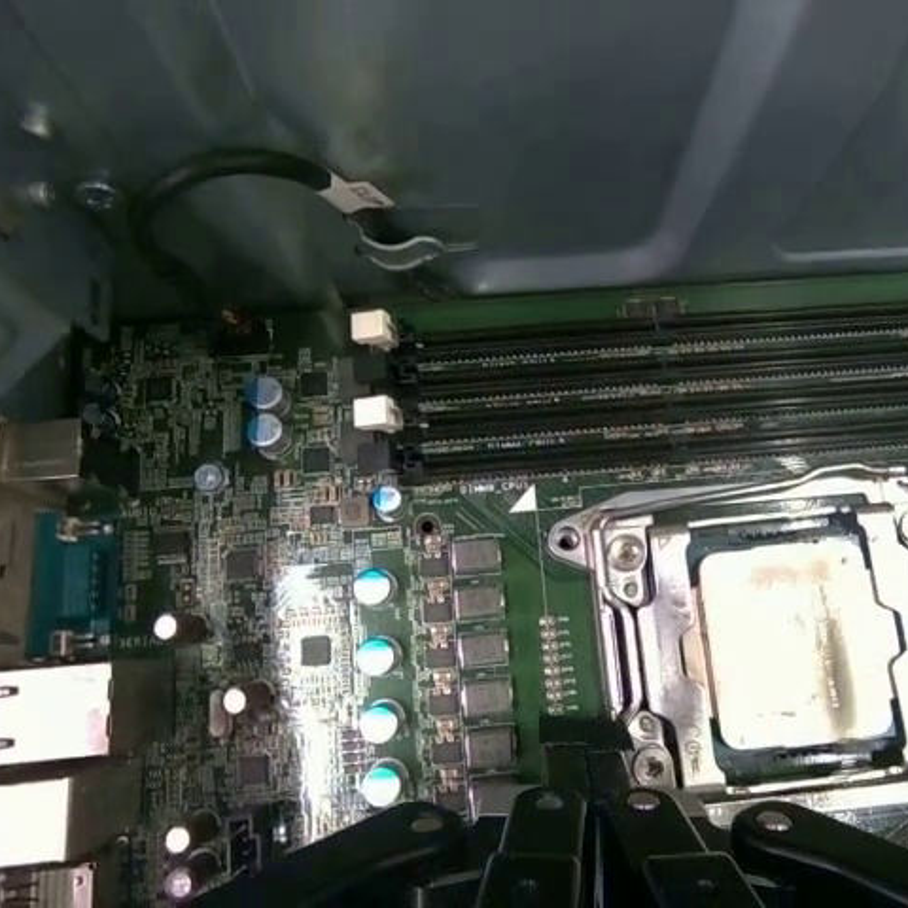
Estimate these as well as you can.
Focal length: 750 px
The z-distance from the camera to the small square silver-topped cpu located at (801, 638) is 6.6 in.
The real width of the small square silver-topped cpu located at (801, 638) is roughly 1.7 in.
Between the small square silver-topped cpu located at (801, 638) and the green motherboard located at (267, 553), the distance is 4.9 in.
Along the camera's viewing axis, the green motherboard is 6.9 in out.
